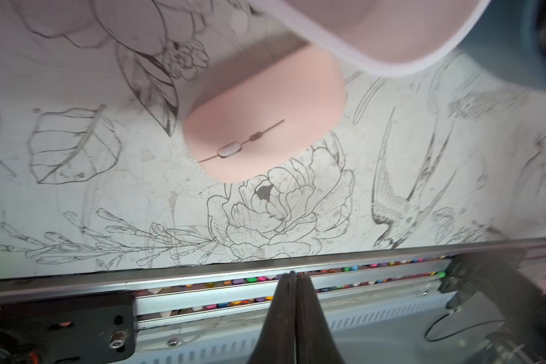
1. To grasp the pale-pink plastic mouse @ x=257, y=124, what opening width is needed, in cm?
The pale-pink plastic mouse @ x=257, y=124: about 5.4 cm.
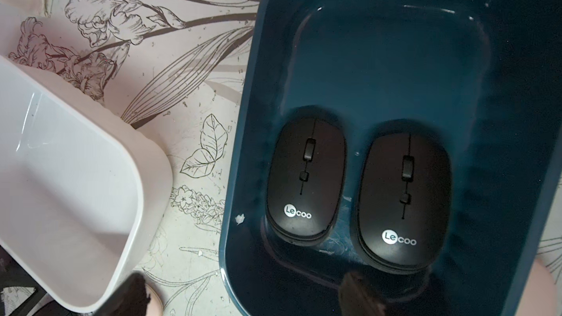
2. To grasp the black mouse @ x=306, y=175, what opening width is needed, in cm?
The black mouse @ x=306, y=175: about 5.5 cm.
